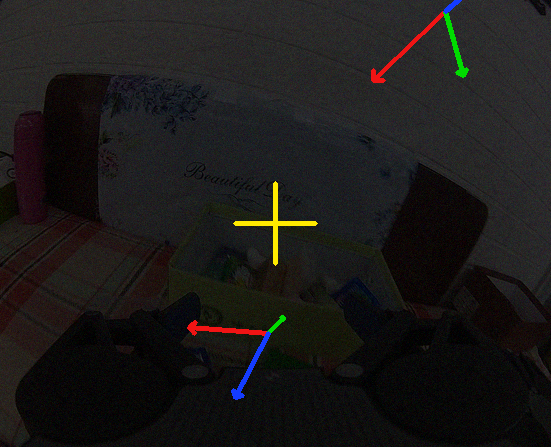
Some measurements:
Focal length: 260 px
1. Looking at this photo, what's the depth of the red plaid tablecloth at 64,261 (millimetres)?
281 millimetres.
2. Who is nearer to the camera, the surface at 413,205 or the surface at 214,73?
The surface at 214,73.
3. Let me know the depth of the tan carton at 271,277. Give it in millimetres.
320 millimetres.
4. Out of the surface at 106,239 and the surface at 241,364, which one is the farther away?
The surface at 106,239.
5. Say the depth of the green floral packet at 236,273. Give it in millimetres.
326 millimetres.
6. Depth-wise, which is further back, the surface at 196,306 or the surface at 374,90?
The surface at 374,90.
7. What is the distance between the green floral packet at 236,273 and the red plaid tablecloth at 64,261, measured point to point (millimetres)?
257 millimetres.
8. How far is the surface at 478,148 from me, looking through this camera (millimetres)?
347 millimetres.
